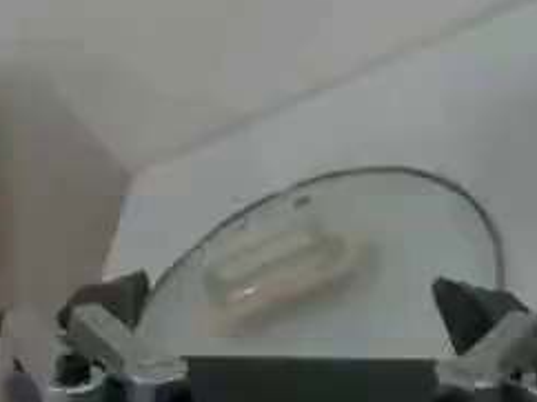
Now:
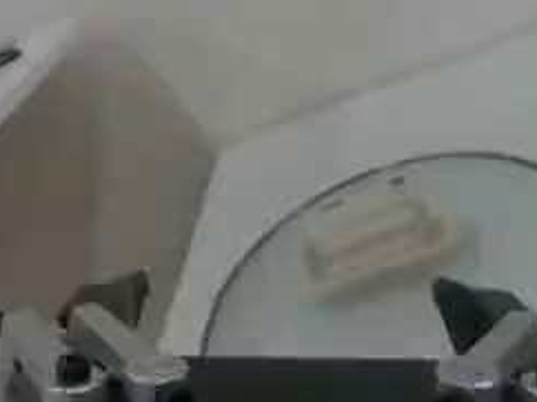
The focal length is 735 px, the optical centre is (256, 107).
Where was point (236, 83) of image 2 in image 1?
[144, 110]
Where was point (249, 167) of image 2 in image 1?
[160, 196]
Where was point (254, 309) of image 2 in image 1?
[162, 345]
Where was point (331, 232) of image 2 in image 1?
[232, 260]
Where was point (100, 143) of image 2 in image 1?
[8, 180]
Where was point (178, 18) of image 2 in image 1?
[80, 48]
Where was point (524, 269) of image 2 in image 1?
[425, 284]
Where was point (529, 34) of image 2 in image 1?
[429, 46]
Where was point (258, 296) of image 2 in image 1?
[166, 330]
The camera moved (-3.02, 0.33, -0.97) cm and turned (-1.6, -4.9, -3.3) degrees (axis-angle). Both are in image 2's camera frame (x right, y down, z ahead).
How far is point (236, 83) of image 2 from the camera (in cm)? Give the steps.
Match in image 1: (144, 110)
Lens distortion: small
Corrected for the turn = (144, 110) rotated by (1.6, 4.9, 3.3) degrees = (208, 85)
Disparity in x = 208 - 236 = -28 px
Pixels from centre = 208 - 256 = -48 px
Depth = (focal length × move right - pixels from centre × move ahead) / disparity = (735 × (-3.02) - (-48) × (-0.97)) / (-28) = (-2219.7 - 46.56) / (-28) = -2266.26 / (-28) = 80.9 cm
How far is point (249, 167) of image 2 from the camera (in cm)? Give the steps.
Match in image 1: (160, 196)
Lens distortion: small
Corrected for the turn = (160, 196) rotated by (1.6, 4.9, 3.3) degrees = (219, 171)
Disparity in x = 219 - 249 = -30 px
Pixels from centre = 219 - 256 = -37 px
Depth = (focal length × move right - pixels from centre × move ahead) / disparity = (735 × (-3.02) - (-37) × (-0.97)) / (-30) = (-2219.7 - 35.89) / (-30) = -2255.59 / (-30) = 75.2 cm
